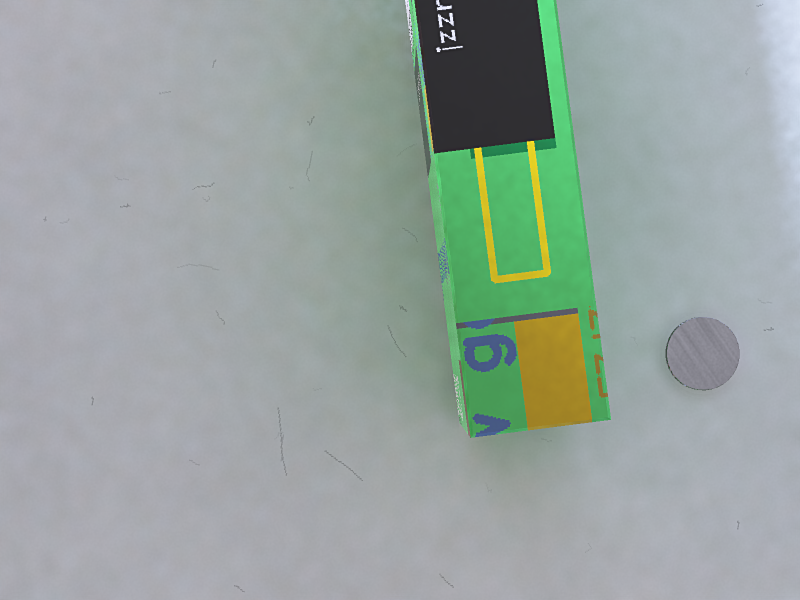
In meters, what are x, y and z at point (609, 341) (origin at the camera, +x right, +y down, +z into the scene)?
(0.065, 0.013, 0.518)

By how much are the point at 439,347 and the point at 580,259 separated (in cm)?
9.3

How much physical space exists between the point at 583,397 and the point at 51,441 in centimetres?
17.7

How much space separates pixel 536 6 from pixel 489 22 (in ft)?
0.042

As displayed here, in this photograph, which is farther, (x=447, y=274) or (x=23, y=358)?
(x=23, y=358)

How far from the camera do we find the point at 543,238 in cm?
43.5

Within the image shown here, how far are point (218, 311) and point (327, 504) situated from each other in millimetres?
68

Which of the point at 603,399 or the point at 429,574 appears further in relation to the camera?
the point at 429,574

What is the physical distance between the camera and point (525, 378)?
0.434 meters

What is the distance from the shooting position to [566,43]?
1.706 ft

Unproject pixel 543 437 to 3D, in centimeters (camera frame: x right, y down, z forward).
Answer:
(4.4, 4.2, 51.7)

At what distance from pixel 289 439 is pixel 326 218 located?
0.069 meters

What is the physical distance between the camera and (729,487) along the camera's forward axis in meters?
0.517

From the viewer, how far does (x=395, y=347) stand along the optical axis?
51.8cm

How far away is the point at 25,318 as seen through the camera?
0.518 meters

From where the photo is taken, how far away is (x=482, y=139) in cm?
43.6

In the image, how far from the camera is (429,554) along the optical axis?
20.32 inches

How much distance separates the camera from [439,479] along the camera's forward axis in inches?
20.34

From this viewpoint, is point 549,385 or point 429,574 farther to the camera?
point 429,574

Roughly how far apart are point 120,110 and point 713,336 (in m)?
0.196

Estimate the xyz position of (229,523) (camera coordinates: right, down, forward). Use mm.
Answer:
(-52, 69, 516)
